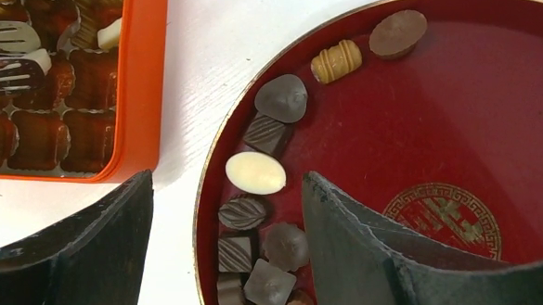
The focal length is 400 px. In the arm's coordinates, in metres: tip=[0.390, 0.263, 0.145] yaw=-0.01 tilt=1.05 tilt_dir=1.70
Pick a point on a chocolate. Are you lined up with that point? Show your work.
Chocolate: at (282, 95)
Where the gripper would land if lowered vertically: (267, 185)
Error right in the image ≈ 0.011 m
Error up in the image ≈ 0.057 m
Image right, in the arm's axes = (cos(yaw), sin(yaw)) = (cos(-0.01), sin(-0.01)) = (1.000, -0.010)
Image up, in the arm's axes = (-sin(yaw), cos(yaw)) = (0.010, 1.000)
Move = error right × image right + error up × image up = 0.011 × (1.000, -0.010) + 0.057 × (0.010, 1.000) = (0.012, 0.057) m
New position = tip + move = (0.390, 0.263) + (0.012, 0.057) = (0.402, 0.320) m
Distance to move = √(0.012² + 0.057²) = 0.058 m
Lined up (within 0.02 m)? 0.058 ≥ 0.02, so no
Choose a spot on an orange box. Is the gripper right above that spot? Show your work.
Orange box: at (71, 132)
Where the gripper would land if lowered vertically: (267, 185)
Error right in the image ≈ -0.133 m
Error up in the image ≈ 0.036 m
Image right, in the arm's axes = (cos(yaw), sin(yaw)) = (cos(-0.01), sin(-0.01)) = (1.000, -0.010)
Image up, in the arm's axes = (-sin(yaw), cos(yaw)) = (0.010, 1.000)
Move = error right × image right + error up × image up = -0.133 × (1.000, -0.010) + 0.036 × (0.010, 1.000) = (-0.133, 0.037) m
New position = tip + move = (0.390, 0.263) + (-0.133, 0.037) = (0.257, 0.300) m
Distance to move = √((-0.133)² + 0.037²) = 0.138 m
Lined up (within 0.02 m)? 0.138 ≥ 0.02, so no
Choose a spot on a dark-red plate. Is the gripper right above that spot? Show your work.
Dark-red plate: at (465, 133)
Where the gripper would land if lowered vertically: (267, 185)
Error right in the image ≈ 0.124 m
Error up in the image ≈ 0.032 m
Image right, in the arm's axes = (cos(yaw), sin(yaw)) = (cos(-0.01), sin(-0.01)) = (1.000, -0.010)
Image up, in the arm's axes = (-sin(yaw), cos(yaw)) = (0.010, 1.000)
Move = error right × image right + error up × image up = 0.124 × (1.000, -0.010) + 0.032 × (0.010, 1.000) = (0.124, 0.031) m
New position = tip + move = (0.390, 0.263) + (0.124, 0.031) = (0.514, 0.294) m
Distance to move = √(0.124² + 0.031²) = 0.128 m
Lined up (within 0.02 m)? 0.128 ≥ 0.02, so no
